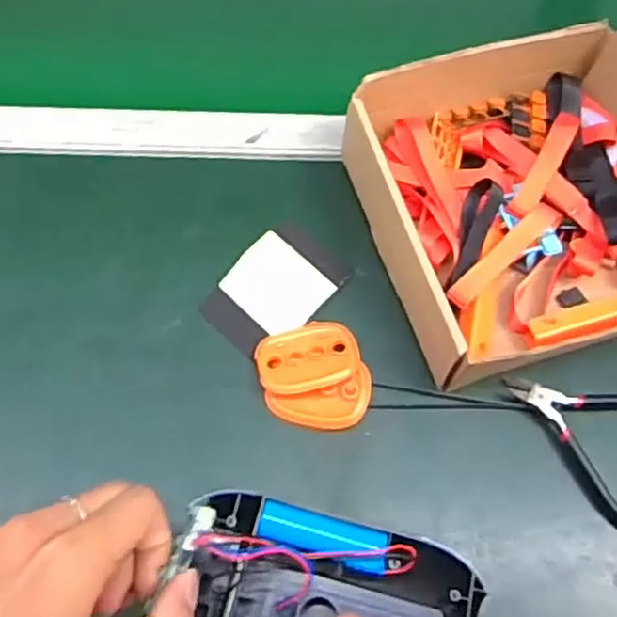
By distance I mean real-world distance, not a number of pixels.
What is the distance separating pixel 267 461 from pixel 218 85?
676mm

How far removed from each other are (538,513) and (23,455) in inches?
12.14

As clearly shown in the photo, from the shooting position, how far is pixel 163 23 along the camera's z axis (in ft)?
3.049

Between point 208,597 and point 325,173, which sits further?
point 325,173

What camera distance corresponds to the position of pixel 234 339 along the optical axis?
44.7 cm

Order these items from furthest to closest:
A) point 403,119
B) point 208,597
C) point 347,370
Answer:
point 403,119
point 347,370
point 208,597

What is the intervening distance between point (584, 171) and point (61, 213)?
367 mm

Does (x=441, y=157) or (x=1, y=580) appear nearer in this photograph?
(x=1, y=580)

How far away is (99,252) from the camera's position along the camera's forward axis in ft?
1.532

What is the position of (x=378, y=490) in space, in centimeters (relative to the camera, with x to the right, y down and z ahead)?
(4.1, 10.4, 41.2)

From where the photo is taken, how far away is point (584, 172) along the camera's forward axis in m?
0.461

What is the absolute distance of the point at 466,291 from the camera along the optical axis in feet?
1.426

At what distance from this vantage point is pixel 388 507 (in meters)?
0.409

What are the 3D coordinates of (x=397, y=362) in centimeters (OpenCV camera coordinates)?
(5.6, 3.2, 43.7)

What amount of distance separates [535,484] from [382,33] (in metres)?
0.637

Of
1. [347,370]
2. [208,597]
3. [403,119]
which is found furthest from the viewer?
[403,119]

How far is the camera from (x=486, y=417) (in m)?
0.422

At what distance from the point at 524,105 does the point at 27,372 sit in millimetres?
393

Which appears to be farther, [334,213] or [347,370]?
[334,213]

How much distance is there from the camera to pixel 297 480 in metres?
0.417

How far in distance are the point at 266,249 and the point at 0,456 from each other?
0.687ft

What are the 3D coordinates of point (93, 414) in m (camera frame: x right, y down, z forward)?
(-0.134, 0.063, 0.434)

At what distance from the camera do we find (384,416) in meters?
0.424
